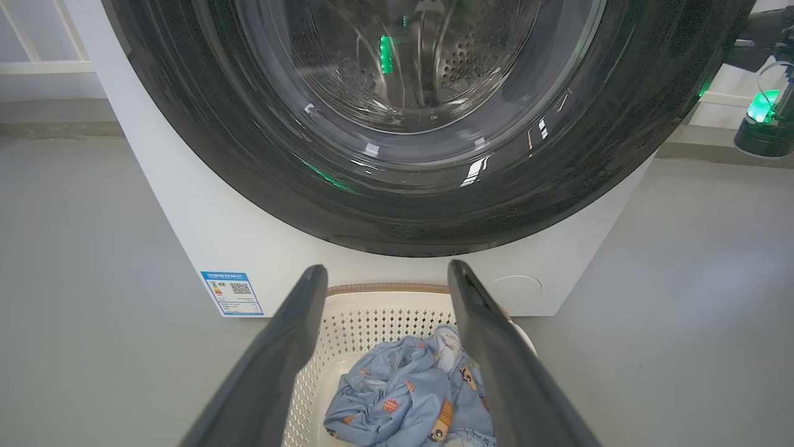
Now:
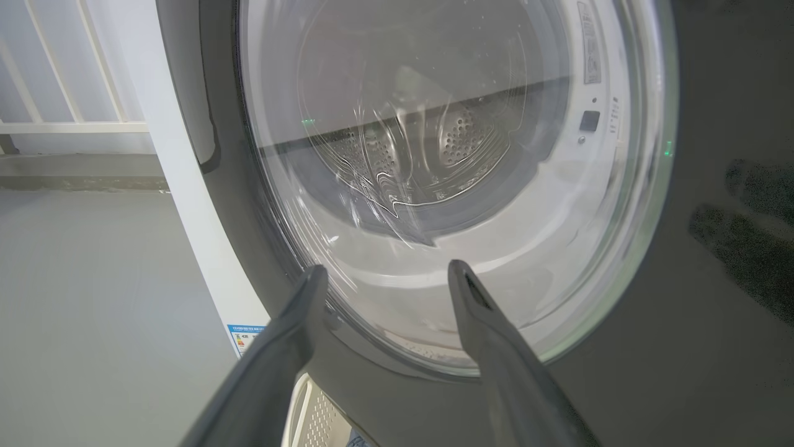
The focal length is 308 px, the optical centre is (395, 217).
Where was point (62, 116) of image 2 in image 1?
[17, 55]
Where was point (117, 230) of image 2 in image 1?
[86, 178]
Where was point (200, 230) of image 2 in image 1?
[155, 162]
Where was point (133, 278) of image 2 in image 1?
[105, 228]
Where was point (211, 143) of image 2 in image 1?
[150, 43]
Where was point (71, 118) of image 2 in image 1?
[26, 57]
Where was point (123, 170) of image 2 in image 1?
[89, 115]
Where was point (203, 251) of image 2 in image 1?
[162, 188]
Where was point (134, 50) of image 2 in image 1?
out of view
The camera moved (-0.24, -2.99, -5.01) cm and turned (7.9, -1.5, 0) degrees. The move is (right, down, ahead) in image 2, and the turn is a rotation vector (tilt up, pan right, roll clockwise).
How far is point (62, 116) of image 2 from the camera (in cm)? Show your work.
In image 1: (17, 55)
Lens distortion: too large to triangulate
Depth ≈ 108.2 cm
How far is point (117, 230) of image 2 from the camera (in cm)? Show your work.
In image 1: (86, 178)
Lens distortion: too large to triangulate
Depth ≈ 92.3 cm
